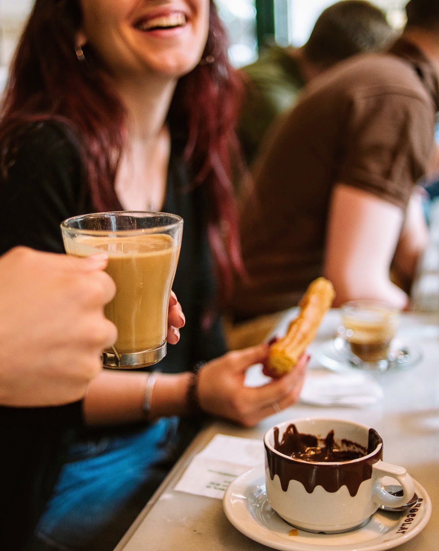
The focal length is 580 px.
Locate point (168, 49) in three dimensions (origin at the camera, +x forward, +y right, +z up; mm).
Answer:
(877, -78, 342)

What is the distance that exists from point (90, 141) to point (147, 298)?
1.71ft

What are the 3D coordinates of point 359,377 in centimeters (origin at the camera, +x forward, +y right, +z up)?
(91, 22, -16)

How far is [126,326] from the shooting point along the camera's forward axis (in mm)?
470

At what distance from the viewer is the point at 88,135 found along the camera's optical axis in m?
0.92

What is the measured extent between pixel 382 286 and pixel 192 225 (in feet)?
1.66

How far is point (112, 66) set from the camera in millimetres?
1005

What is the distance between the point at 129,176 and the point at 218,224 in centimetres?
30

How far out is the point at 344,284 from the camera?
142 centimetres

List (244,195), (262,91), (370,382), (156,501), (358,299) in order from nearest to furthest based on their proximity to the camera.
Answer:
(156,501)
(370,382)
(358,299)
(244,195)
(262,91)

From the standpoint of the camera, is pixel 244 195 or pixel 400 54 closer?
pixel 400 54

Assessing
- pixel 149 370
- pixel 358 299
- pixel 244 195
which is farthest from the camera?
pixel 244 195

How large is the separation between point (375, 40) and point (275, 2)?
6.67 feet

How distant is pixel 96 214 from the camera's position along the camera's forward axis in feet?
1.50

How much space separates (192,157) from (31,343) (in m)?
0.97

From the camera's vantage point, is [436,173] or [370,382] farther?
[436,173]

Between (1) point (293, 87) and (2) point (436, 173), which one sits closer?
(2) point (436, 173)

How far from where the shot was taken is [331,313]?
1.28 meters

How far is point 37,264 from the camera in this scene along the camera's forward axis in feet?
1.26

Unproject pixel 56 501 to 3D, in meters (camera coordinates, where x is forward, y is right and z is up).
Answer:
(0.87, -0.25, -0.34)

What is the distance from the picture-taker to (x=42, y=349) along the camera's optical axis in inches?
14.8

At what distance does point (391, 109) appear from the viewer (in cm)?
144

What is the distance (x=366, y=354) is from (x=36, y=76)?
75cm
